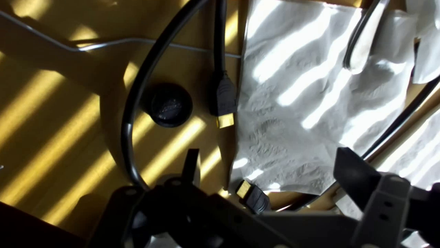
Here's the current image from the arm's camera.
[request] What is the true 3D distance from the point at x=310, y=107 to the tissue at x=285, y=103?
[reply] About 1.0 inches.
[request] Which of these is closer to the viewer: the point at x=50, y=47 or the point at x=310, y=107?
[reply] The point at x=50, y=47.
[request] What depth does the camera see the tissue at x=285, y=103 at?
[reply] About 8.0 inches.
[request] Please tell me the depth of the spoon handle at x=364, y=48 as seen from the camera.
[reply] About 8.2 inches.
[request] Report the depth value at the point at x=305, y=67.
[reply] About 7.8 inches.
